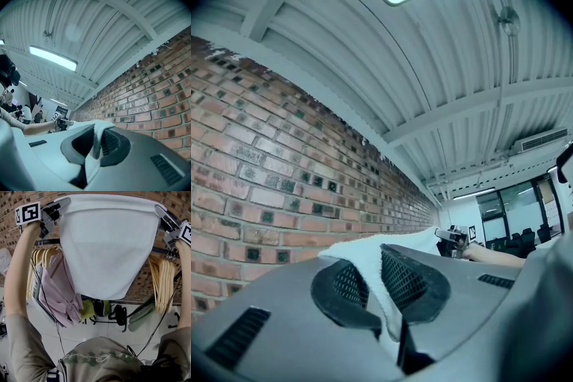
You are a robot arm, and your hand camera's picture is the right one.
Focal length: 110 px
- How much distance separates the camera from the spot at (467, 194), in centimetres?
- About 289.5 centimetres.
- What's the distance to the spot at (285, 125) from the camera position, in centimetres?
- Looks like 34.2 centimetres.
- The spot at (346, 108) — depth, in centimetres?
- Estimated at 74.3 centimetres.
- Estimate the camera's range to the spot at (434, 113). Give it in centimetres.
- It's 104.3 centimetres away.
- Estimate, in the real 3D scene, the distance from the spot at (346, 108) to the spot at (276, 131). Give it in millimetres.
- Roughly 616 millimetres.
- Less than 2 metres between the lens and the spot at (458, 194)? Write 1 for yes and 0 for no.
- 0
